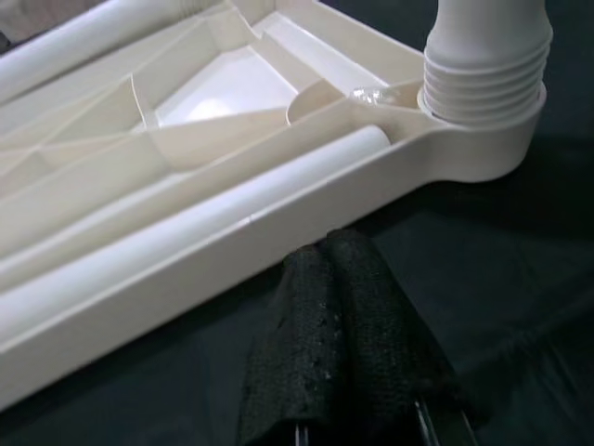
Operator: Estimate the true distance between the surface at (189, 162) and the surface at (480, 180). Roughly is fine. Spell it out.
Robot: sixteen centimetres
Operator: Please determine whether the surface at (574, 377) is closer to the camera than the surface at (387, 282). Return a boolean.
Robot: false
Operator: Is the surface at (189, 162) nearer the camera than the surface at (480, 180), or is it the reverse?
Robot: the surface at (480, 180)
